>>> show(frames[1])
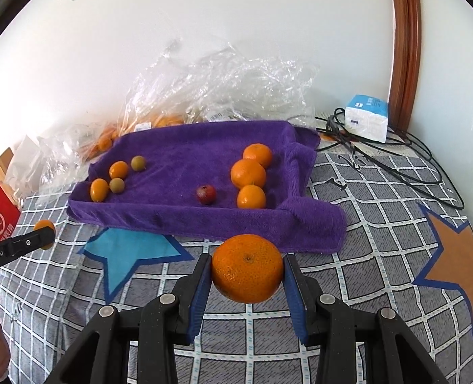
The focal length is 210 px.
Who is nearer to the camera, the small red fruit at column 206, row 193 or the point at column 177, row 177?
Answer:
The small red fruit at column 206, row 193, it seems.
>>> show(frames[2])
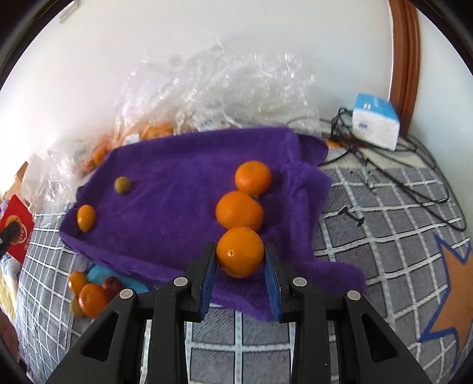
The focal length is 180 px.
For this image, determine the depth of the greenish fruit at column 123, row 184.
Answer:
It's 230 mm away.
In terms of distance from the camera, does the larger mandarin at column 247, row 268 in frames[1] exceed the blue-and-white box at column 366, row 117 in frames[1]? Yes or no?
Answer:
no
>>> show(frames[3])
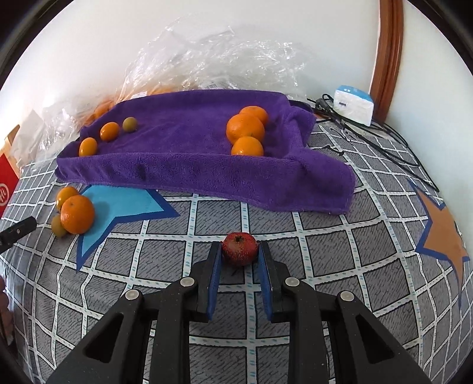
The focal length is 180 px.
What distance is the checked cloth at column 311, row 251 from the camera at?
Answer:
I'd estimate 123 mm.
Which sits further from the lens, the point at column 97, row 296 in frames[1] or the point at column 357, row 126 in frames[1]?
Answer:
I think the point at column 357, row 126 in frames[1].
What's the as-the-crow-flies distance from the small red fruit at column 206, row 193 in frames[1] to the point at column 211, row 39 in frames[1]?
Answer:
They're about 372 mm apart.
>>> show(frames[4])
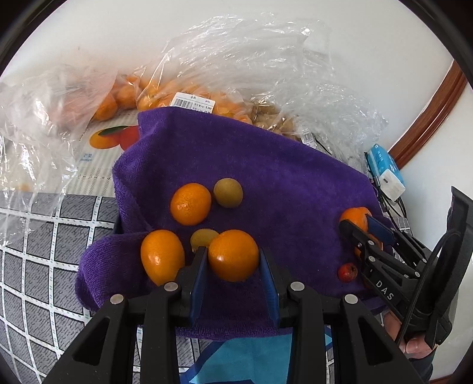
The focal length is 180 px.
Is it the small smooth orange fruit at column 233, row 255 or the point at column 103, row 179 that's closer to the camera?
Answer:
The small smooth orange fruit at column 233, row 255 is closest.
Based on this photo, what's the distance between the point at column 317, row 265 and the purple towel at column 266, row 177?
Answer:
Best guess: 115 mm.
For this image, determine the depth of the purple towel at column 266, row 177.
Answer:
It's 212 mm away.
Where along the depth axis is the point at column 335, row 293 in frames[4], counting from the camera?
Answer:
I'd say 153 mm.
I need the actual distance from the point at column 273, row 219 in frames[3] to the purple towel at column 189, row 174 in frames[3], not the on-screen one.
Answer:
It comes to 78 mm.
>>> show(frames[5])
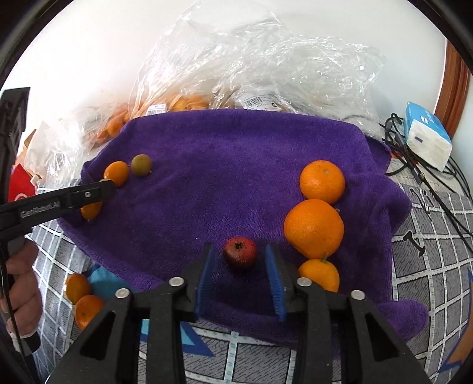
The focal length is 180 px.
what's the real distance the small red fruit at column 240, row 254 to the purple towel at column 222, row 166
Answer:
I'd say 106 mm.
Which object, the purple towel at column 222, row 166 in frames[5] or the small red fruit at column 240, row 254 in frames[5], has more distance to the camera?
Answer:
It's the purple towel.
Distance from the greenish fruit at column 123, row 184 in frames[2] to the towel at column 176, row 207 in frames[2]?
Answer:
Roughly 107 mm in a straight line.
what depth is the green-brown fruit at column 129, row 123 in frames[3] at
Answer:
The camera is 231 mm from the green-brown fruit at column 129, row 123 in frames[3].
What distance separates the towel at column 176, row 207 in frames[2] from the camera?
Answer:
Its depth is about 206 mm.
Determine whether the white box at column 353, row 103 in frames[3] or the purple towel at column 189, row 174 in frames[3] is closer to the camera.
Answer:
The purple towel is the nearer one.
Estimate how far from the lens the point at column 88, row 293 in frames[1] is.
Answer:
Approximately 170 mm.
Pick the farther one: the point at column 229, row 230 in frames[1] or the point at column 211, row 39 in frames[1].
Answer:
It's the point at column 211, row 39 in frames[1].
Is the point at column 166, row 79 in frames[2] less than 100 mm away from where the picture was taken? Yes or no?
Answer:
no
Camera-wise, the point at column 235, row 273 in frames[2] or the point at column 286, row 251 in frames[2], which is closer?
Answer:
That would be the point at column 235, row 273 in frames[2].
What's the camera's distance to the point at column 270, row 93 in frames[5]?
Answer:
Maybe 211 mm.
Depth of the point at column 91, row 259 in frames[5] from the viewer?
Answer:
141 mm from the camera.
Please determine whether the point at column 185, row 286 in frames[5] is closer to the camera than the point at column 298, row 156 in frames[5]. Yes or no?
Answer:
yes
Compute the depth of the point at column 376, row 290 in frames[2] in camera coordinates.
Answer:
106 mm, roughly.
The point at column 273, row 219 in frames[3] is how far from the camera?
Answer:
I'd estimate 143 mm.
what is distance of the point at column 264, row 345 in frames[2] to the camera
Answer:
Somewhere near 107 mm.
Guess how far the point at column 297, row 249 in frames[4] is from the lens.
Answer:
Its depth is about 169 mm.
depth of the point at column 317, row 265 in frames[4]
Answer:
The point at column 317, row 265 in frames[4] sits about 167 mm away.
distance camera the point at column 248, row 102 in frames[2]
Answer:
It's 290 mm away.
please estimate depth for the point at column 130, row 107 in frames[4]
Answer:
Estimated at 214 mm.
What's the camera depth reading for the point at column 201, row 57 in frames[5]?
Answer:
I'd say 235 mm.
